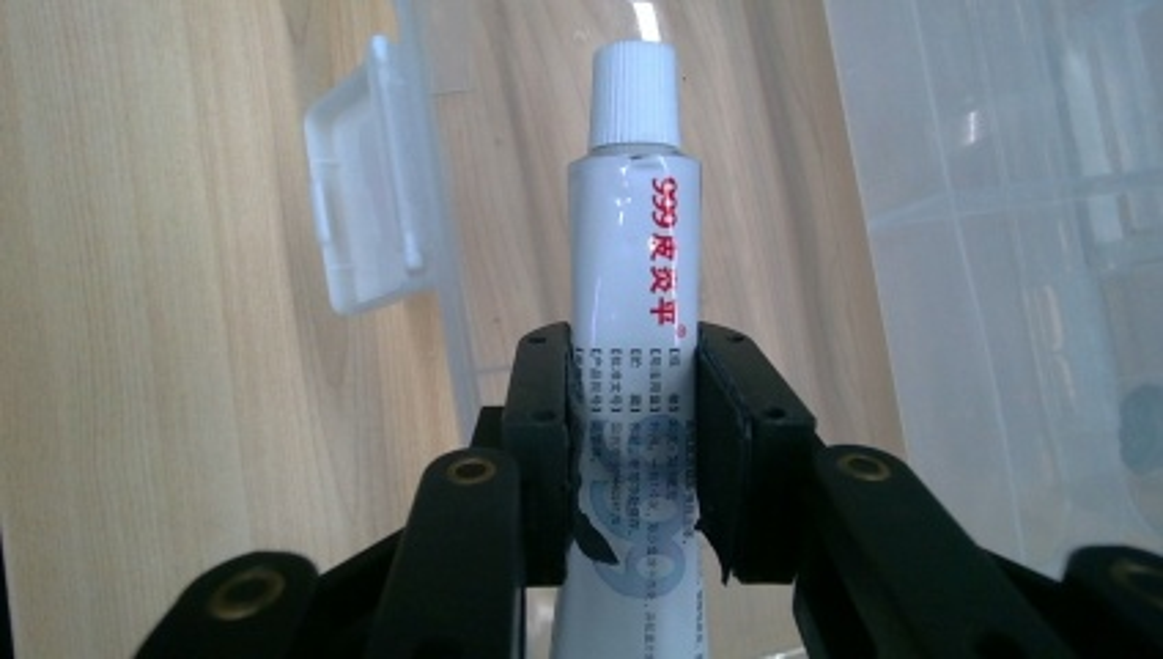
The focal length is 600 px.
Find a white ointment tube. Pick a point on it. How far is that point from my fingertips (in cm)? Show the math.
Where the fingertips would meet: at (627, 364), depth ≈ 11.2 cm
White ointment tube: at (632, 259), depth ≈ 9.2 cm
Forward = object depth − fingertip depth = 9.2 − 11.2 = -2.0 cm
Right of the fingertips ≈ -0.1 cm
Down from the fingertips ≈ -1.7 cm
Straight-line distance = √(forward² + right² + down²) = √((-2.0)² + (-0.1)² + (-1.7)²) = 2.6 cm
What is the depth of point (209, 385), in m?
0.23
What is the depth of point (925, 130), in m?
0.29
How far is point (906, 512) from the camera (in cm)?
6.2
